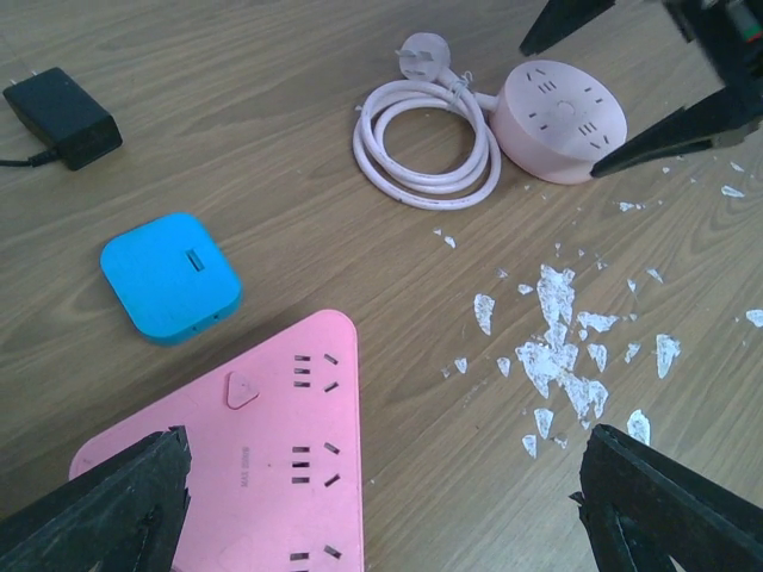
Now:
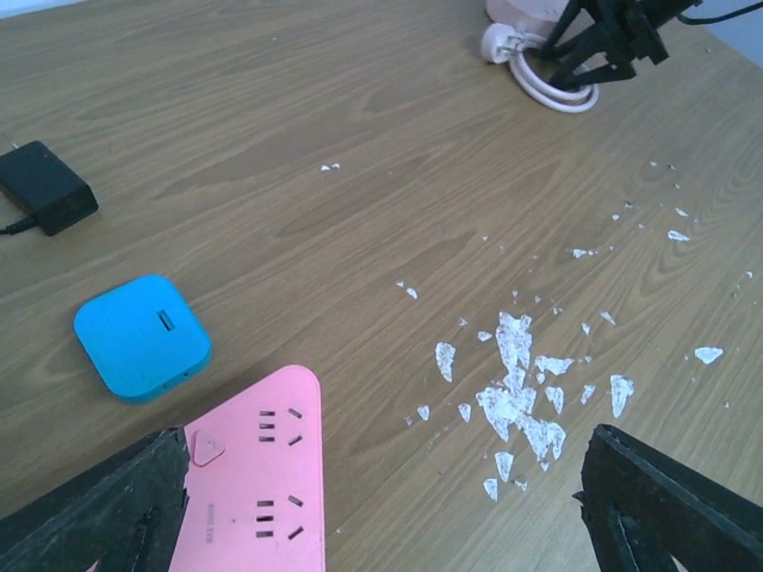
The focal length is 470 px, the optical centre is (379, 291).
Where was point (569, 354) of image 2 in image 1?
[613, 311]
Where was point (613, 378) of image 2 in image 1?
[659, 337]
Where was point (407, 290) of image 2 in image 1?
[444, 238]
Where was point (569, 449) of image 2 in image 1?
[611, 409]
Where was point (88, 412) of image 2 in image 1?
[117, 353]
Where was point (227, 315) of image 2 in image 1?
[257, 258]
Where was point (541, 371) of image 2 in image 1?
[584, 327]
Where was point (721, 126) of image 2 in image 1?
out of view
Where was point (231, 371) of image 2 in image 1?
[262, 315]
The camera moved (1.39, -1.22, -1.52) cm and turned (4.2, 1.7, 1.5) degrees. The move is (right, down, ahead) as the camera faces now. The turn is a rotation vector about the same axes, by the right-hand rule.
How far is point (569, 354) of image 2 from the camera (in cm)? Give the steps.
Same point in image 1: (613, 311)
Lens distortion: small
Corrected for the turn = (613, 311) rotated by (-4.2, -1.7, -1.5) degrees = (598, 339)
Shift in x = 598 - 569 = 29 px
Pixels from centre = 598 - 379 = 219 px
Depth = (focal length · move right - pixels from centre · move ahead) / shift = (470 · 1.39 - 219 · (-1.52)) / 29 = (653.3 - (-332.88)) / 29 = 986.18 / 29 = 34.0 cm
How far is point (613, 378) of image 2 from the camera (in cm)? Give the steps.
Same point in image 1: (659, 337)
Lens distortion: small
Corrected for the turn = (659, 337) rotated by (-4.2, -1.7, -1.5) degrees = (644, 364)
Shift in x = 644 - 613 = 31 px
Pixels from centre = 644 - 379 = 265 px
Depth = (focal length · move right - pixels from centre · move ahead) / shift = (470 · 1.39 - 265 · (-1.52)) / 31 = (653.3 - (-402.8)) / 31 = 1056.1 / 31 = 34.1 cm
